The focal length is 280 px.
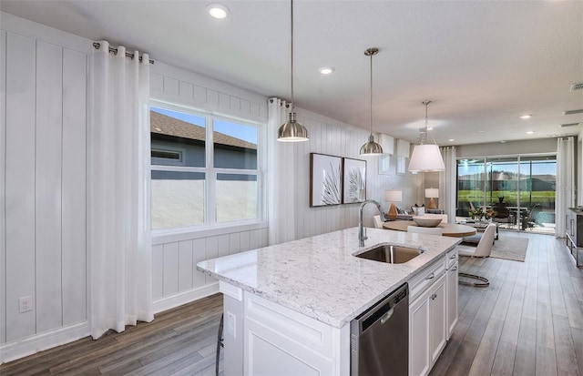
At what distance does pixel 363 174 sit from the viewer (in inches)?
244

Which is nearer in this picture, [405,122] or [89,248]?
[89,248]

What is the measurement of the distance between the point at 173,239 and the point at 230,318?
180 centimetres

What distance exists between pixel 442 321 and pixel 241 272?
63.4 inches

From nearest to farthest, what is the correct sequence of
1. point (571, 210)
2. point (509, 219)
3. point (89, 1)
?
1. point (89, 1)
2. point (571, 210)
3. point (509, 219)

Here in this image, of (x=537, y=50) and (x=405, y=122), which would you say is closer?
(x=537, y=50)

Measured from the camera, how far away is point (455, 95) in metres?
3.85

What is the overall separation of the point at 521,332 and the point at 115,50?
14.9 ft

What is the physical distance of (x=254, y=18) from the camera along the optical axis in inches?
84.4

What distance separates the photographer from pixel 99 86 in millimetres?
2484

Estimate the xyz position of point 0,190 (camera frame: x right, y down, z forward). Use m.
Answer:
(-2.17, 0.02, 2.10)

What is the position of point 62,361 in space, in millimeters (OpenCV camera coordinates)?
(-1740, 1321, 2135)

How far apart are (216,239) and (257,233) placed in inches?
25.8

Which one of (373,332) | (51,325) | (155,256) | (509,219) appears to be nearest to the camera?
(373,332)

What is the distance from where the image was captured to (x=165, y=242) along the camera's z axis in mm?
3018

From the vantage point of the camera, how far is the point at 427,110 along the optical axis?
4.67 metres

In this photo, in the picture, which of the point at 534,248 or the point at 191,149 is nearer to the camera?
the point at 191,149

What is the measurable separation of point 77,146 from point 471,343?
3.81m

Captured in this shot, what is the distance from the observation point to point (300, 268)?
5.52 feet

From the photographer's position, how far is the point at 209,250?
3400 millimetres

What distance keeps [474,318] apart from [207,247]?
2995 millimetres

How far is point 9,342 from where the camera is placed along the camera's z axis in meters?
2.14

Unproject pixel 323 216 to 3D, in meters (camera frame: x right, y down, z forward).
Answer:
(0.59, 0.51, 5.12)
